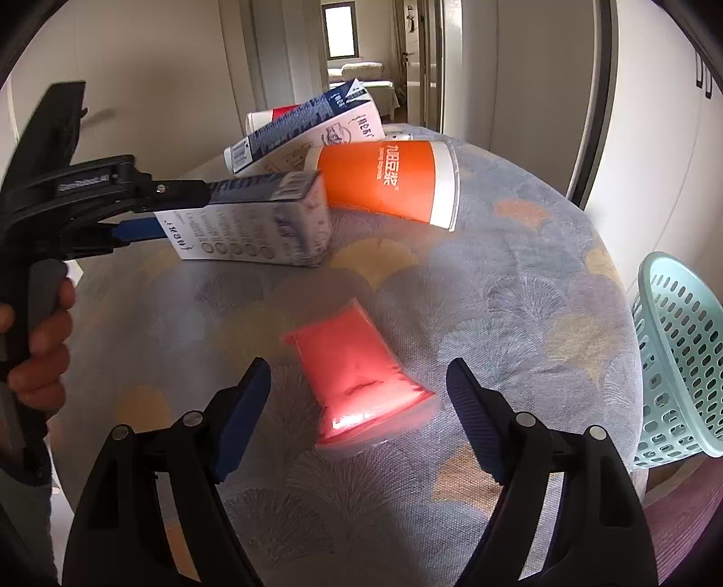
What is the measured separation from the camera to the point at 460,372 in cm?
9.7

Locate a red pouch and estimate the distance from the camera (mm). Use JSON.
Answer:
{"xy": [357, 375], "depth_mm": 120}

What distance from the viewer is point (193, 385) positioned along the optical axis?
0.434ft

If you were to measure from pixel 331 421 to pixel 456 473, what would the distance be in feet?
0.197

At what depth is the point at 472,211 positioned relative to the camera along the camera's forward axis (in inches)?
8.38

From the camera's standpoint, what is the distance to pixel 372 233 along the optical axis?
20.3cm

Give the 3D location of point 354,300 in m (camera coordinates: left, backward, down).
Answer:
(0.004, -0.163, 0.004)

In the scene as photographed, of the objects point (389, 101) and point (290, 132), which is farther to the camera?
point (389, 101)

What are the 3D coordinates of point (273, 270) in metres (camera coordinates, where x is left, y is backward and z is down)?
(0.061, -0.187, -0.016)

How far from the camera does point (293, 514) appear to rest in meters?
0.089

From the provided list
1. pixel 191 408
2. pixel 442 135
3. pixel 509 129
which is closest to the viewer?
pixel 191 408

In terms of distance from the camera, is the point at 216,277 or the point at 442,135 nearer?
the point at 216,277

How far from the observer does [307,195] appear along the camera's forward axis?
0.152 meters

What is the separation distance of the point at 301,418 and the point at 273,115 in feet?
0.818

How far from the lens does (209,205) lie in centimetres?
15.9

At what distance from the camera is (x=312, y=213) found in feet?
0.534

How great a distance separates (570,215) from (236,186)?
28.7 cm

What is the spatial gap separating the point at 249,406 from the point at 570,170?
24.00 inches

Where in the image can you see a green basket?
(678,361)
